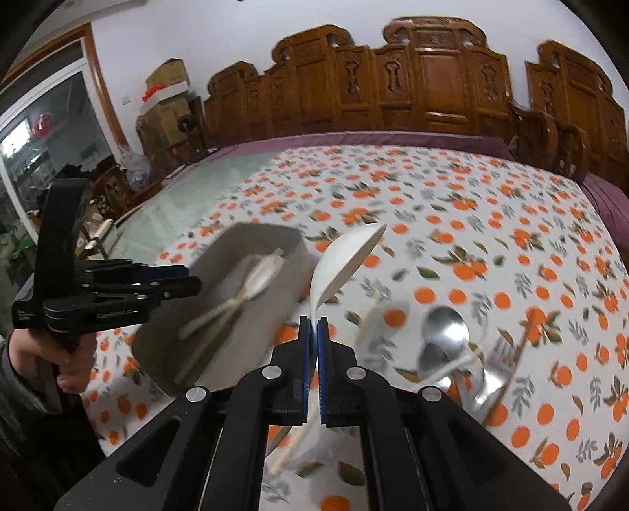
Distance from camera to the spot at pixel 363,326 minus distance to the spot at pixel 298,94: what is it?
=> -95.3 centimeters
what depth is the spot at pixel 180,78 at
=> 139.3 centimeters
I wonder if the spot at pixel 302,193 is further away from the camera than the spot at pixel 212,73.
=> No
